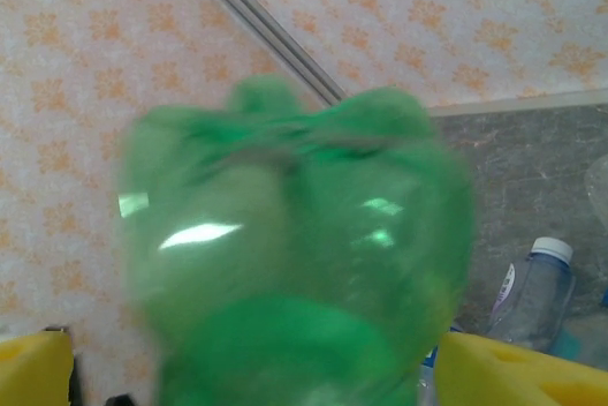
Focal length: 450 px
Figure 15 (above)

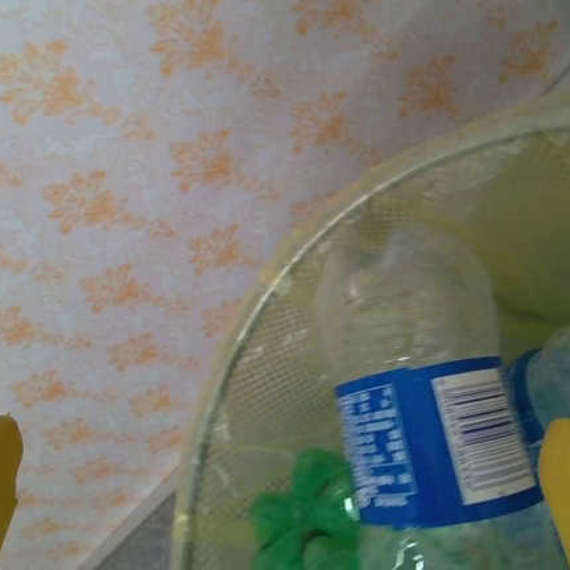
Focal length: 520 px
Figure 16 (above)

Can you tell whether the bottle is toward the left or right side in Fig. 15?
right

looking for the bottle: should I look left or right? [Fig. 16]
right

